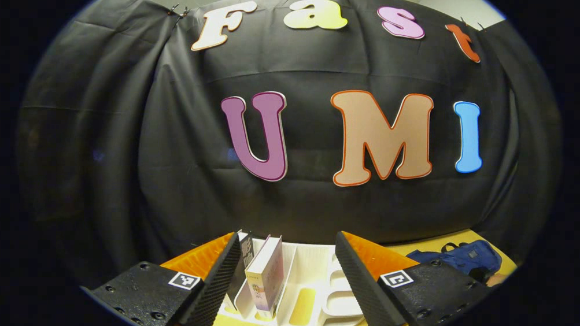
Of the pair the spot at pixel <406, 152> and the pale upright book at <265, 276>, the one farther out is the spot at pixel <406, 152>.
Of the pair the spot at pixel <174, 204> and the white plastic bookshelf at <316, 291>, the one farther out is the spot at pixel <174, 204>.
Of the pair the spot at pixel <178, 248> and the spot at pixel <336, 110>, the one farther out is the spot at pixel <178, 248>.
